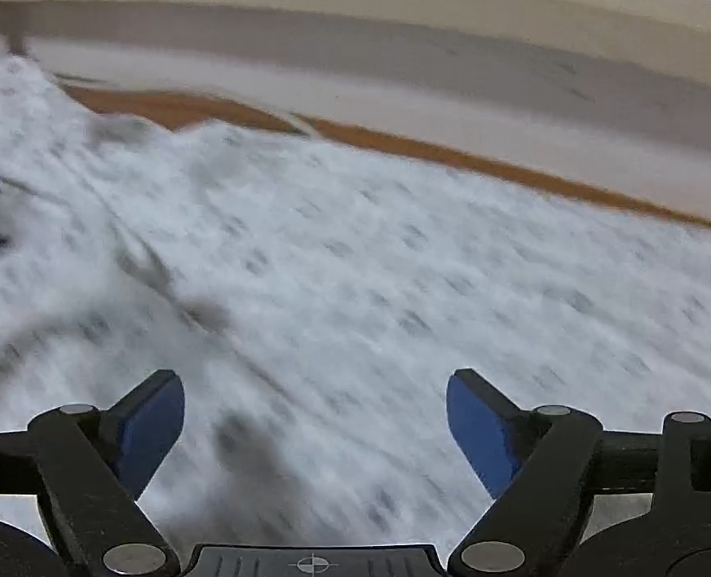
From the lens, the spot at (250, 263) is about 26.6 cm away.
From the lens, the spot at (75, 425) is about 8.7 cm away.
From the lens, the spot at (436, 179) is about 32.6 cm away.
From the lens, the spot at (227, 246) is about 27.5 cm away.
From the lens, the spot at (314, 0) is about 32.9 cm away.
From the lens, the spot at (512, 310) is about 24.1 cm away.
